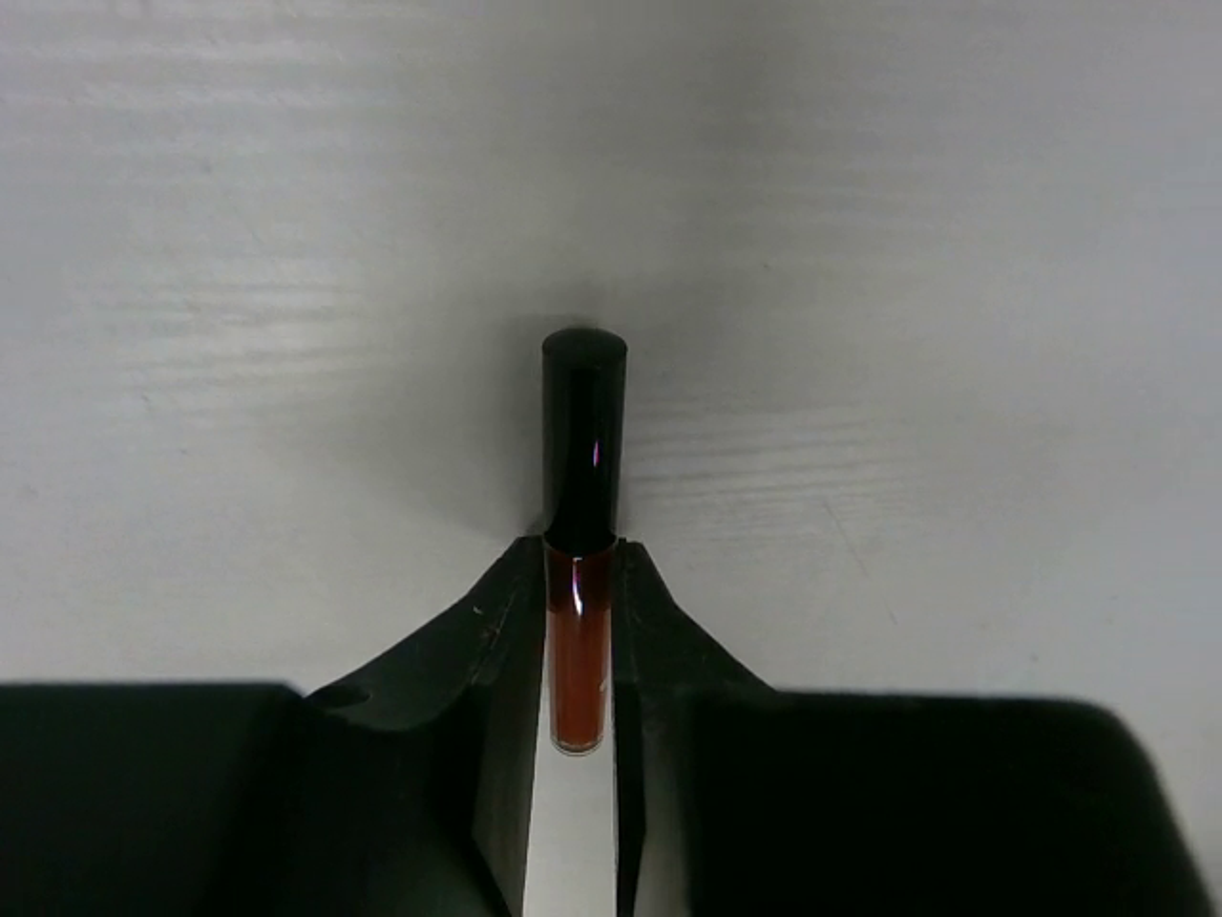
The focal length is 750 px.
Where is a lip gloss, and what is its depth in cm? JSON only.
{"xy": [583, 358], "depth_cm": 11.4}
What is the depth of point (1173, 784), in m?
0.253
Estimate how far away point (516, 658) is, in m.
0.095
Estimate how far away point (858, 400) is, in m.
0.137
